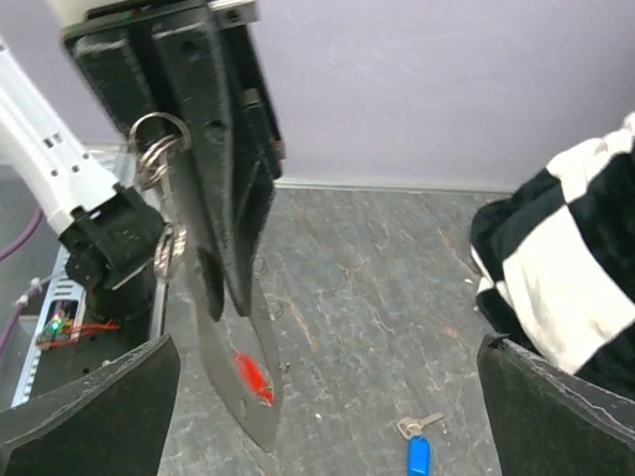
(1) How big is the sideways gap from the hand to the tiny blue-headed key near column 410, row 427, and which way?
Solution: 8.1cm to the right
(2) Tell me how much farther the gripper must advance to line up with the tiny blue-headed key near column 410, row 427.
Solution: 15.3cm
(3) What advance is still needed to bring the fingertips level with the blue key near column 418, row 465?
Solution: 11.0cm
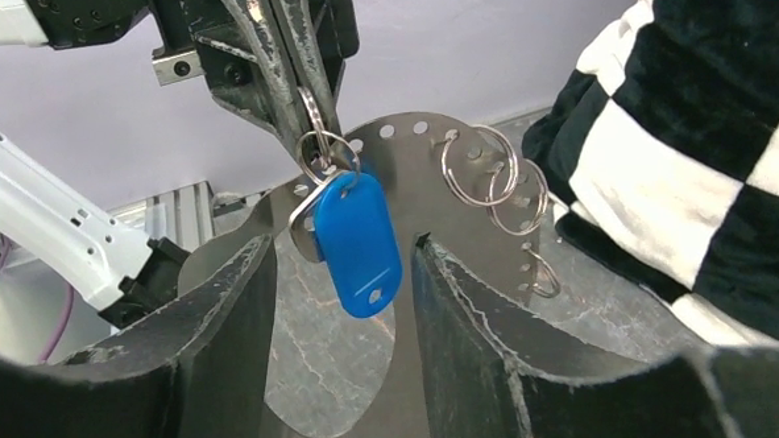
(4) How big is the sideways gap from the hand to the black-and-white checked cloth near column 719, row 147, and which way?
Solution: 31.0cm to the right
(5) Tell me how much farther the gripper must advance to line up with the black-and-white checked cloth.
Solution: 24.0cm
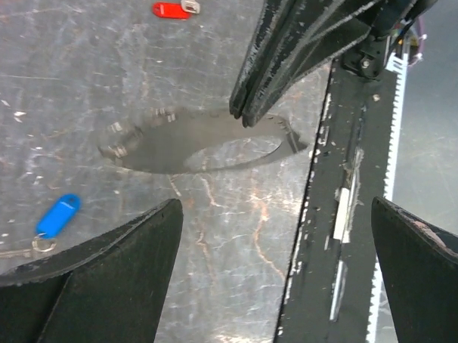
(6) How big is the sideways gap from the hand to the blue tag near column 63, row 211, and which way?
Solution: 21.4cm to the left
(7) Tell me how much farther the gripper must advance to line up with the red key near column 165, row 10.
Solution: 34.3cm
